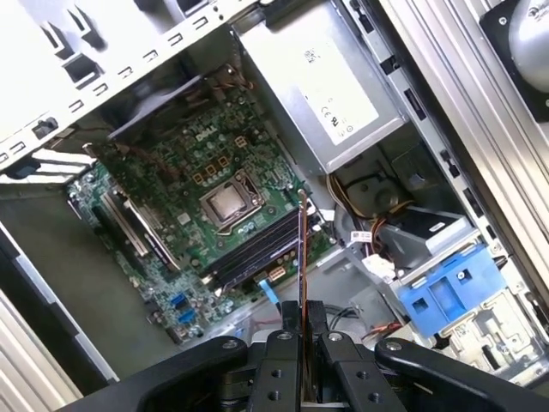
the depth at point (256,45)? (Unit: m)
0.264 m
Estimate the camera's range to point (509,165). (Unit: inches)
17.1 in
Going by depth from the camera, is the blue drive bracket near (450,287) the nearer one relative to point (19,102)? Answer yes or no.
yes
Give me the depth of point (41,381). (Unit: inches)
17.4 in
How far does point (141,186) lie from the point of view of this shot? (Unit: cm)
38.7 cm
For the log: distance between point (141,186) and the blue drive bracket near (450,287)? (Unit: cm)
33.0 cm
